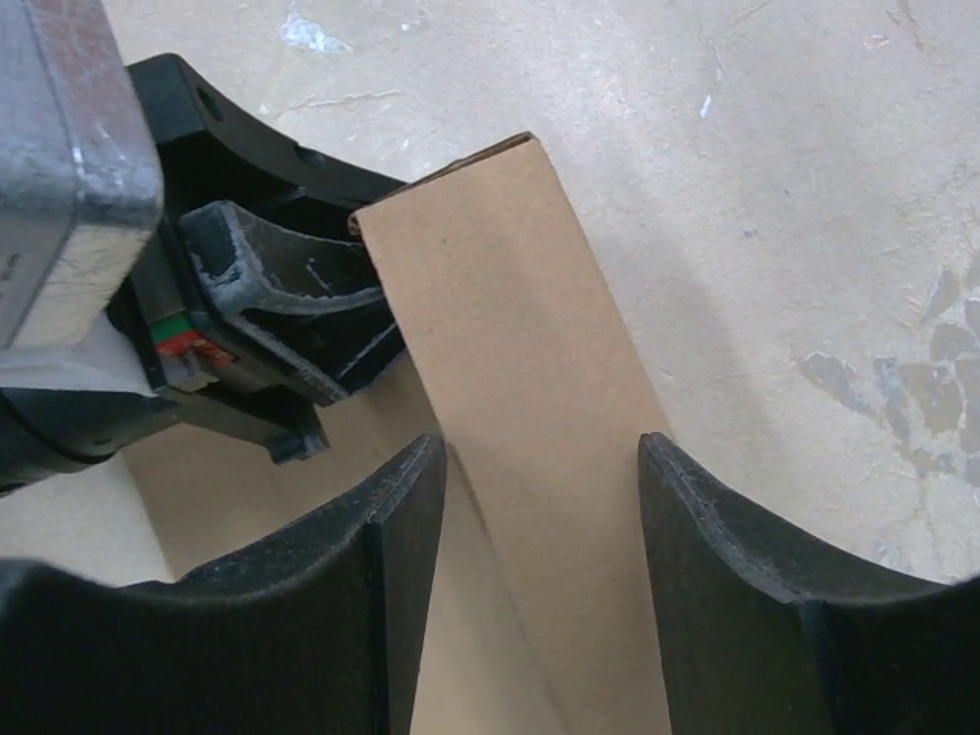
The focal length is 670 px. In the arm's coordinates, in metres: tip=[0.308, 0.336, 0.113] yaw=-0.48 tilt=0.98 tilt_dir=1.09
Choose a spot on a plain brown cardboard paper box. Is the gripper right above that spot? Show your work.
Plain brown cardboard paper box: pixel (541, 628)
Where the gripper would land: (540, 445)
Gap right in the image ≈ 0.001 m
Gap up in the image ≈ -0.040 m
Image right, in the arm's axes = (cos(yaw), sin(yaw)) = (cos(-0.48), sin(-0.48)) = (0.887, -0.462)
Image up, in the arm's axes = (-sin(yaw), cos(yaw)) = (0.462, 0.887)
Move = gap right × image right + gap up × image up = 0.001 × (0.887, -0.462) + (-0.040) × (0.462, 0.887) = (-0.018, -0.036) m
New position = tip + move = (0.308, 0.336) + (-0.018, -0.036) = (0.290, 0.300) m
Distance to move = √((-0.018)² + (-0.036)²) = 0.040 m
Lined up (within 0.02 m)? 0.040 ≥ 0.02, so no
